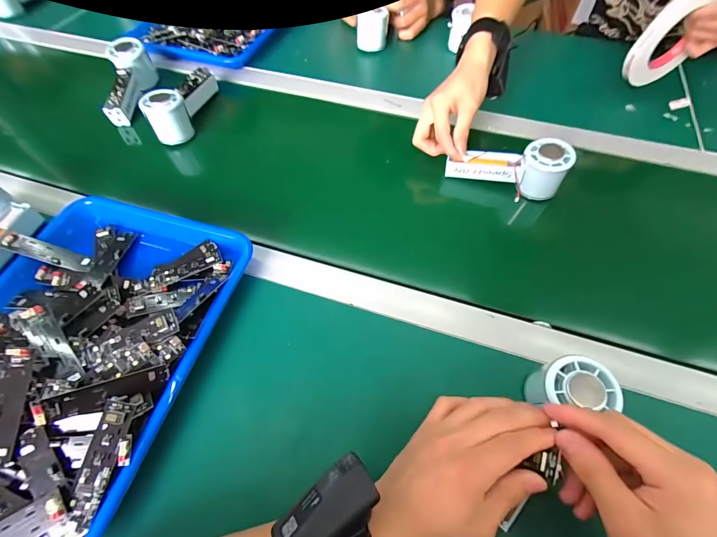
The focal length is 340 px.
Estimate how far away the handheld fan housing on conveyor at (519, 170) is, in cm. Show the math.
Edge pixels: (445, 176), (576, 154)
Actual span: about 18.1 cm
Apparent span = sqrt((576 - 445)^2 + (176 - 154)^2) = 133 px
Depth = focal length * actual span / apparent span = 340 * 18.1 / 133 = 46.3 cm
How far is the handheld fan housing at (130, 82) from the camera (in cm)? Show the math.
Edge pixels: (133, 37), (128, 127)
Actual span: about 14.8 cm
Apparent span = sqrt((133 - 128)^2 + (127 - 37)^2) = 90 px
Depth = focal length * actual span / apparent span = 340 * 14.8 / 90 = 55.9 cm
